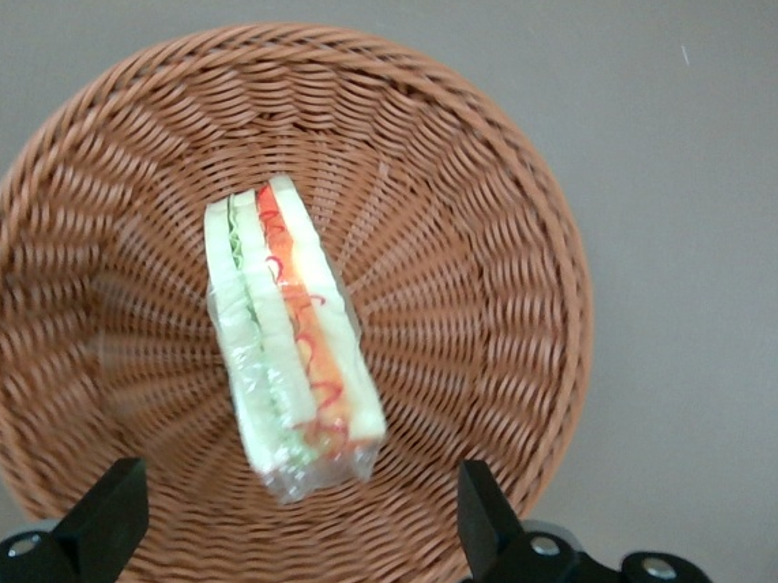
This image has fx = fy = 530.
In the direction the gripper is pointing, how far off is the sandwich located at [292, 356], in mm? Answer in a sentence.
Only counting the approach direction, the sandwich located at [292, 356] is forward of the fingertip plane by 29 millimetres.
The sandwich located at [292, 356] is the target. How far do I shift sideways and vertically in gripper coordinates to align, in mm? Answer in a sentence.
The sideways and vertical offset from the gripper's axis to the sandwich located at [292, 356] is 7 millimetres to the left and 28 millimetres up.
